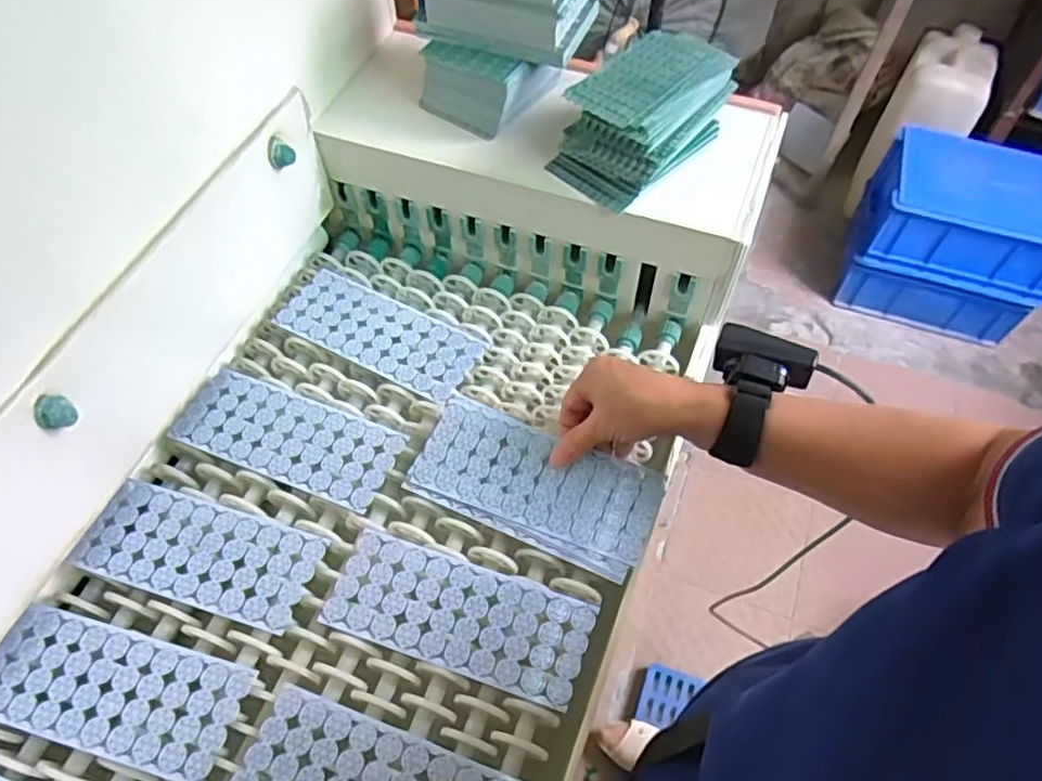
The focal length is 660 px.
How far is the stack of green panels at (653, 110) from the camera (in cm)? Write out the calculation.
Edges: (557, 178), (721, 50)
Actual size ~ 18.3 cm
Apparent size = sqrt((721 - 557)**2 + (178 - 50)**2) = 208 px
Distance = focal length * actual size / apparent size = 660 * 18.3 / 208 = 58.1 cm
